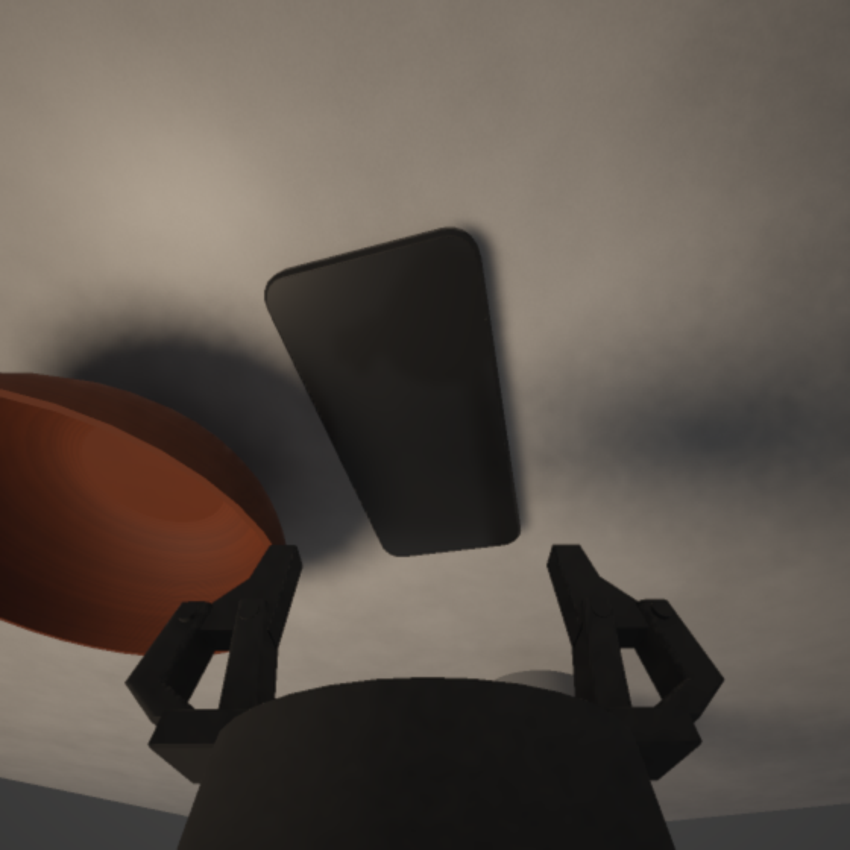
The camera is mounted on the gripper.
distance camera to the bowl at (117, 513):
207 mm
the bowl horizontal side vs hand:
left
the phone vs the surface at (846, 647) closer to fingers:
the phone
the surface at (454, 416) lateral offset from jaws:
right: 13 mm
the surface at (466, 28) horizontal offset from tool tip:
right: 11 mm
